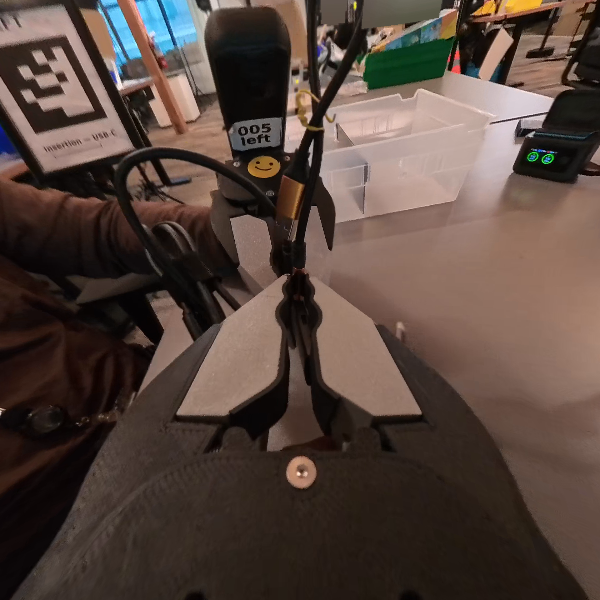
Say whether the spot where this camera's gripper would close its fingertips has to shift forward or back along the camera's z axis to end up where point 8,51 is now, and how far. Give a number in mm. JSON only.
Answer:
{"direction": "forward", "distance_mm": 353}

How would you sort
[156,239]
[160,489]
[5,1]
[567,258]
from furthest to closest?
[5,1] → [567,258] → [156,239] → [160,489]

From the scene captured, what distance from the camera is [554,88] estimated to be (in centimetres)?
289.9

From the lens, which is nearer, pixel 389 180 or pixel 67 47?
pixel 389 180

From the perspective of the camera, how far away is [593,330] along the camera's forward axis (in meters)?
0.205

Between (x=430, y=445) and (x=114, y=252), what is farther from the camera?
(x=114, y=252)

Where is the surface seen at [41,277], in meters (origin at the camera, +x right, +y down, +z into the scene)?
(-1.307, -0.116, 1.272)

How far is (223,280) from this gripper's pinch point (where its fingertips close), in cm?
19.8

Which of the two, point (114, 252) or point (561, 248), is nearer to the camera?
point (561, 248)

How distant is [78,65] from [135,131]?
14.4 centimetres

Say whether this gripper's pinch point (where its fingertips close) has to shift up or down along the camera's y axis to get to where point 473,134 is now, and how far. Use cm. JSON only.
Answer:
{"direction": "up", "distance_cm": 17.8}

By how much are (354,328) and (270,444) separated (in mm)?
141

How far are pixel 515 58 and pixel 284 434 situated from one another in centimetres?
660.5

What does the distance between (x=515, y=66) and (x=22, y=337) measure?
6.212 m

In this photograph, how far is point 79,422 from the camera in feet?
0.906

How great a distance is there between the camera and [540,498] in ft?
0.474

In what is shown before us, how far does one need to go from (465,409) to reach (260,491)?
55 millimetres

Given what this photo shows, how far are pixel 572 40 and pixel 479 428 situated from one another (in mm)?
7039

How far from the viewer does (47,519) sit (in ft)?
0.792

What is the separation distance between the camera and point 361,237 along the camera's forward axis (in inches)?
13.50

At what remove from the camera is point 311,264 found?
16.5 centimetres

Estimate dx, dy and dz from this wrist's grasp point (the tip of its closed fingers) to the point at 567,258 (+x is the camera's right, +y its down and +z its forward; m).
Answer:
(0.277, -0.028, 0.107)

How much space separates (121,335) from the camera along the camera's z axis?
1.366 meters

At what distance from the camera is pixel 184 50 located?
488.3 cm

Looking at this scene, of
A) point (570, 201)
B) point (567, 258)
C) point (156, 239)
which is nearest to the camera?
point (156, 239)

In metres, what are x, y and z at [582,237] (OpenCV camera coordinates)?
(0.311, -0.069, 0.277)

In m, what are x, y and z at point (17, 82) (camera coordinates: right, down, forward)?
(-0.586, -0.449, 0.521)
